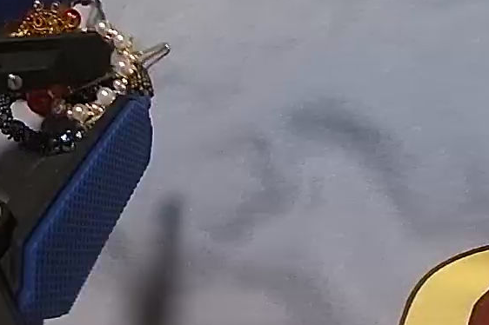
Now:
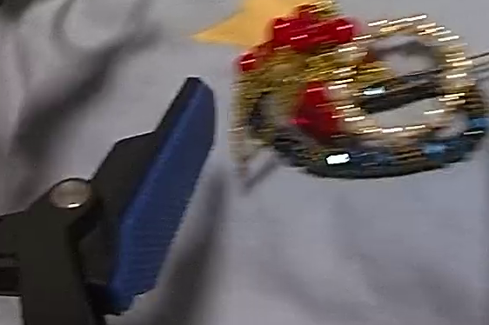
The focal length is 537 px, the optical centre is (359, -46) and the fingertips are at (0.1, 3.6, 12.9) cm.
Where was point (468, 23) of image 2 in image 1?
[144, 24]
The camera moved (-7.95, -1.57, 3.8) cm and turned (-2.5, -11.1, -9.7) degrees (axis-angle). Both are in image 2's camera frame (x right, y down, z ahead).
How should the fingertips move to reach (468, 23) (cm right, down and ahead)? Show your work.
Same point in image 1: (144, 24)
Lens distortion: too large to triangulate
Depth ≈ 16.3 cm
Right of the camera = (x − centre x) × depth / focal length = (468 − 359) × 16.3 / 537 = 3.3 cm
Down from the camera = (y − centre y) × depth / focal length = (23 − (-46)) × 16.3 / 537 = 2.1 cm
From the fingertips = (right, down, depth) − fingertips = (3.3, 2.1, 16.3) − (0.1, 3.6, 12.9) = (3.2, -1.5, 3.4) cm
Between the fingers? no
